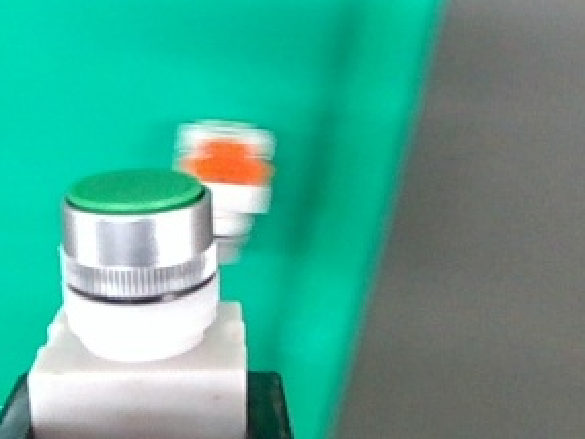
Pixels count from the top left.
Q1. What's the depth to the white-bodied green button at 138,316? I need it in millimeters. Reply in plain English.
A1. Measured from the camera, the white-bodied green button at 138,316 is 136 millimeters away.

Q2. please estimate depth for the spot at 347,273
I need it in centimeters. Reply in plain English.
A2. Seen from the camera, the spot at 347,273 lies at a depth of 38.5 centimeters.

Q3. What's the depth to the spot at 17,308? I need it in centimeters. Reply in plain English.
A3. Measured from the camera, the spot at 17,308 is 40.7 centimeters away.

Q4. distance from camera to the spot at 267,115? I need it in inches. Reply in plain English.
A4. Relative to the camera, the spot at 267,115 sits at a depth of 14.8 inches.

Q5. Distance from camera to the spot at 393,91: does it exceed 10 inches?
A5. yes

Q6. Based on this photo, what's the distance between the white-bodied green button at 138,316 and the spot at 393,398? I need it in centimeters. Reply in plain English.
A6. Going straight from the white-bodied green button at 138,316 to the spot at 393,398 covers 34.3 centimeters.

